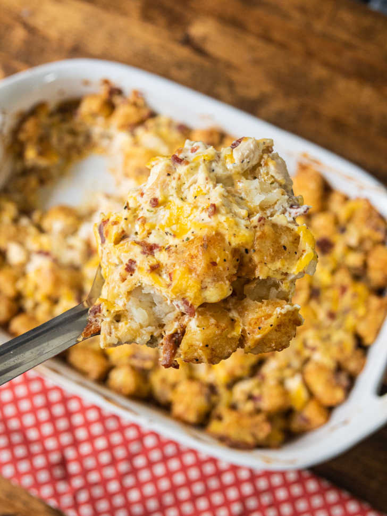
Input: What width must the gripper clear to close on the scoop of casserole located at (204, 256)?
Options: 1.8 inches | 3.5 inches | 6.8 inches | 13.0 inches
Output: 3.5 inches
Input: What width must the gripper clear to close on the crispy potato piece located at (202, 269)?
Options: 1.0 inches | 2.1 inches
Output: 1.0 inches
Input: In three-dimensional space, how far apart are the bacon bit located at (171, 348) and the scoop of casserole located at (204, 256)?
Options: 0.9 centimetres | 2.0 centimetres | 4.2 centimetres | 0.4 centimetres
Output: 4.2 centimetres
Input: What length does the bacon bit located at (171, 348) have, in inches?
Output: 0.7 inches
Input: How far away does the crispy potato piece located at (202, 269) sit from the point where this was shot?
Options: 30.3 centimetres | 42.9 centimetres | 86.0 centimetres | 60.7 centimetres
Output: 30.3 centimetres
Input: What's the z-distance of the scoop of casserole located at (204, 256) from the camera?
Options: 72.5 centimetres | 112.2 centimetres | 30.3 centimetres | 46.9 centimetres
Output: 30.3 centimetres
